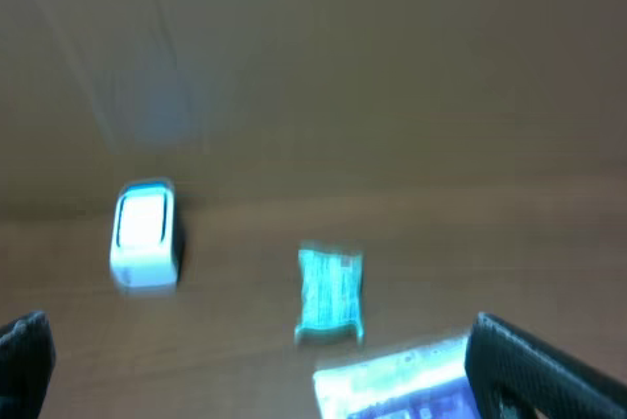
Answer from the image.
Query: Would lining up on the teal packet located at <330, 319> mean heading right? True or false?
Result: true
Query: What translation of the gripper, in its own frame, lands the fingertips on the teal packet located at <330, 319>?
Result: 8.4 cm right, 28.8 cm down, 31.9 cm forward
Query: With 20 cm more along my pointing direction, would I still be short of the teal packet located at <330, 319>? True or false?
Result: true
